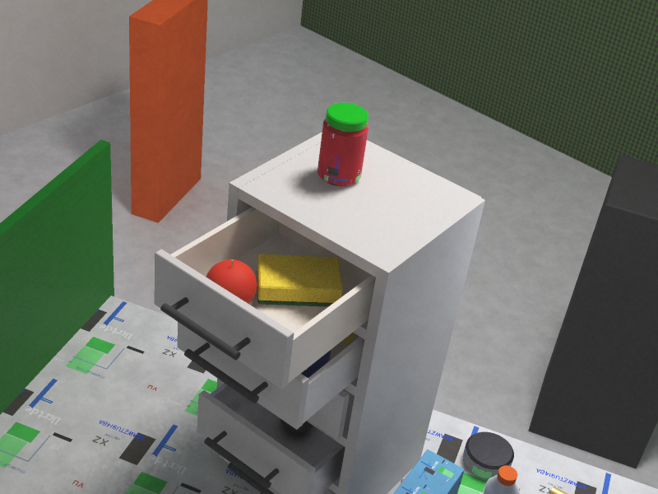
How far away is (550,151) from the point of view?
14.640 ft

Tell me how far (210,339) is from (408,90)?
375.1 cm

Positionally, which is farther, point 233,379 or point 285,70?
point 285,70

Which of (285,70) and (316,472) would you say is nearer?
(316,472)

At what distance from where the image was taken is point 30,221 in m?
1.591

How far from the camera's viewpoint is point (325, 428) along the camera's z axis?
1427mm

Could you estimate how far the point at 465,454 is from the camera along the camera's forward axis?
171.0cm

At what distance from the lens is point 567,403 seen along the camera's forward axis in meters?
2.934

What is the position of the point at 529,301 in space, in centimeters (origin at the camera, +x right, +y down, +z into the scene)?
(72.9, 19.9, 357.3)

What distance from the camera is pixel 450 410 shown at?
309.0 cm

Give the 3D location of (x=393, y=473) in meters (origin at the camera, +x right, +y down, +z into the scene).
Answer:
(0.107, 0.375, 1.625)

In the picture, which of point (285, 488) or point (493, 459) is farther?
point (493, 459)

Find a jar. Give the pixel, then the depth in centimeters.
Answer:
[343, 144], 132.3 centimeters

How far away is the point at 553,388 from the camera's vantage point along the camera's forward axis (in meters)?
2.924

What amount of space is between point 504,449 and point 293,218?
66.8 cm

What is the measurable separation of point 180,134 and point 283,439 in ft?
7.420

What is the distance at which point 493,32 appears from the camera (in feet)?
14.607

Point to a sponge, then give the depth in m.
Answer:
(298, 280), 1.311 m

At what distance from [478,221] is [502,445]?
1.654ft
